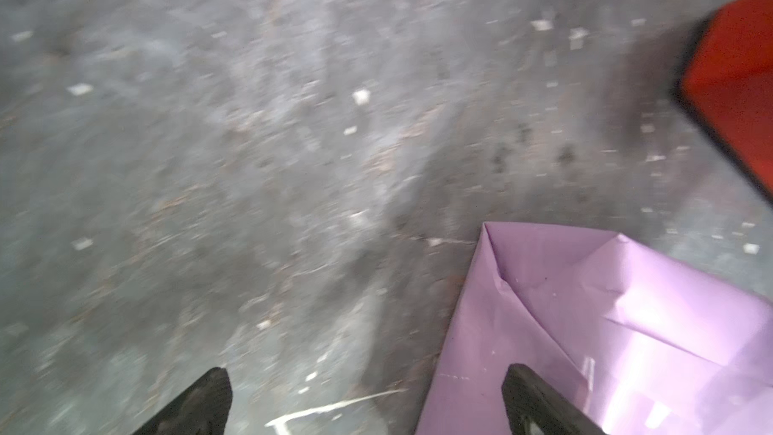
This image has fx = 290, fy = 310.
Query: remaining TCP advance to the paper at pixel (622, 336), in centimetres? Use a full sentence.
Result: The approach depth from the fingertips to the paper at pixel (622, 336) is about 0.9 centimetres.
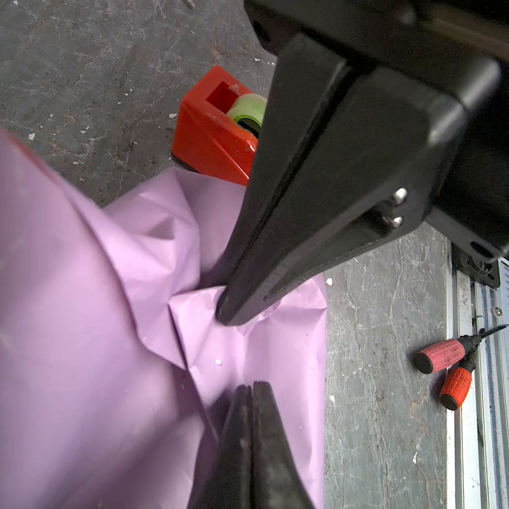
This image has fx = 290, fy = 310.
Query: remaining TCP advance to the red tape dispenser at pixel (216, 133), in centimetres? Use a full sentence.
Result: The approach depth from the fingertips to the red tape dispenser at pixel (216, 133) is about 18.3 centimetres.
